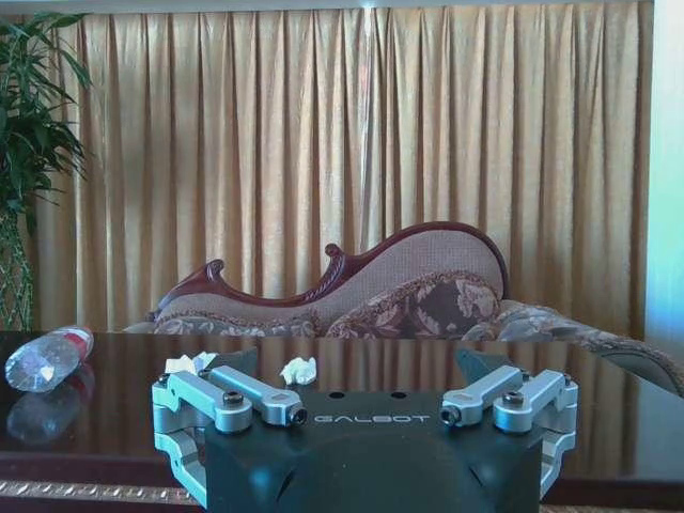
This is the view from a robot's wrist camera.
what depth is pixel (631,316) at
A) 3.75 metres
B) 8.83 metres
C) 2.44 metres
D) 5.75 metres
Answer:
C
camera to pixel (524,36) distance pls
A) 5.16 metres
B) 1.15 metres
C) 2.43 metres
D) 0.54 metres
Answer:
C
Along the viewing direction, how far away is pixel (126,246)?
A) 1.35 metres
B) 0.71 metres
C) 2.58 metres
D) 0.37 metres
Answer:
C
